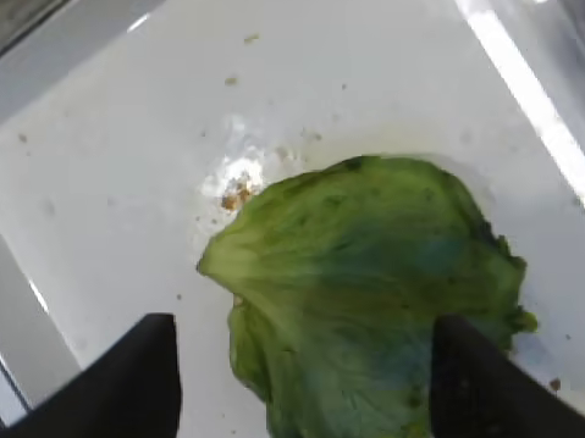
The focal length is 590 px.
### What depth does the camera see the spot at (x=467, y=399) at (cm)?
8.6 cm.

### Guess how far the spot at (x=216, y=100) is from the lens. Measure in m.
The spot at (x=216, y=100) sits about 0.216 m away.

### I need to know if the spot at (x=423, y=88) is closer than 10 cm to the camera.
nope

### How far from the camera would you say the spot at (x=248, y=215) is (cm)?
Maybe 20.3 cm.

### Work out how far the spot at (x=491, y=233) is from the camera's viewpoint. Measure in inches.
Looks like 7.7 in.

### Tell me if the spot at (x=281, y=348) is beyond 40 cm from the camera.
nope

